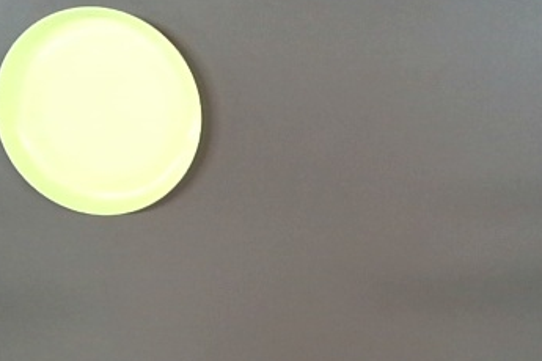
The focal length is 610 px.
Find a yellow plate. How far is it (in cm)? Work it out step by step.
Pixel: (98, 101)
Edge pixels: (97, 8), (97, 214)
Span in the image = 214 - 8 = 206 px
Physical span ≈ 18.5 cm
Depth = focal length × physical span / span in the image = 610 × 18.5 / 206 = 54.8 cm
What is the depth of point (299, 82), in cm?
55.5
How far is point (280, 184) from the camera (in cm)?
58.1
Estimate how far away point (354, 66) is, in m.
0.551
